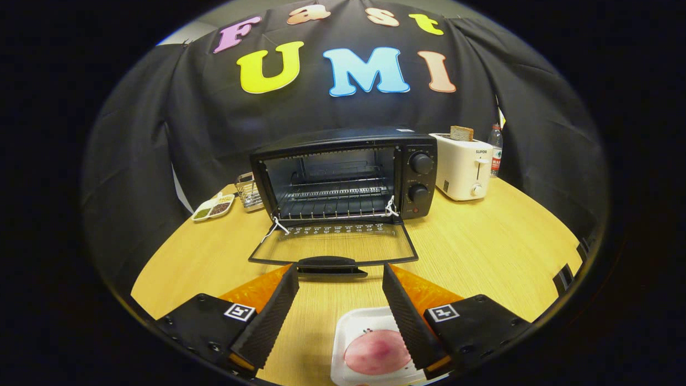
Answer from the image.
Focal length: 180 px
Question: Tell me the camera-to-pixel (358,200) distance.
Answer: 39.8 cm.

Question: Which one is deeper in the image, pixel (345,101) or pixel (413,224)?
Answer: Pixel (345,101).

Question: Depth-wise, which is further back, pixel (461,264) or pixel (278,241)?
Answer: Pixel (278,241).

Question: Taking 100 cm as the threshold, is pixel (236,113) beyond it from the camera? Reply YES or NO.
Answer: NO.

